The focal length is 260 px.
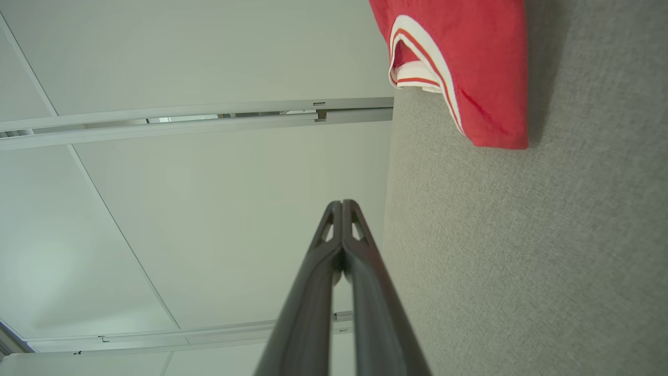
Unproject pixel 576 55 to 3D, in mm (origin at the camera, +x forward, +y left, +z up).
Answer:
(124, -124, 68)

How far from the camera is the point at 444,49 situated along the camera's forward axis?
0.169 metres

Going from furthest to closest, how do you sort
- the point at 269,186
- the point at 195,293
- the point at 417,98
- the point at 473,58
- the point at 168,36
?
1. the point at 195,293
2. the point at 269,186
3. the point at 168,36
4. the point at 417,98
5. the point at 473,58

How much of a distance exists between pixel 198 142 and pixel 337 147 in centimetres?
43.5

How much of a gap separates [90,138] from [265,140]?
522 millimetres

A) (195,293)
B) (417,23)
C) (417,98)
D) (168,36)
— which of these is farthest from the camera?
(195,293)

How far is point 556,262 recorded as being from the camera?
5.83 inches

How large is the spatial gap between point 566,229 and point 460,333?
0.552ft

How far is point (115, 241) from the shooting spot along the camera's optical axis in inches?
37.95

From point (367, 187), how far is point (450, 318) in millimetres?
669

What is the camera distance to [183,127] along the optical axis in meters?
0.757

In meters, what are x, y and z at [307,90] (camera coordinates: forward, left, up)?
(0.743, 0.073, 0.281)

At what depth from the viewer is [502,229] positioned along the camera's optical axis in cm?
18.7

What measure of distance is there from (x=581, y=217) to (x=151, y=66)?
0.894 metres

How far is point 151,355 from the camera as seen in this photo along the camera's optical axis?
131.7 centimetres

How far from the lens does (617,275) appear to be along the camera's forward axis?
0.118 meters

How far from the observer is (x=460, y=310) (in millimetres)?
250

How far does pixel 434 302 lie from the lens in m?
0.303

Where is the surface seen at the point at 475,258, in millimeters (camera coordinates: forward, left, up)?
(221, -124, -61)

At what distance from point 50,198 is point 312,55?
40.30 inches

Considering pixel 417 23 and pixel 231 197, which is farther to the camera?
pixel 231 197

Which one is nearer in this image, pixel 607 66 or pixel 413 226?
pixel 607 66

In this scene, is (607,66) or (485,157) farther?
(485,157)
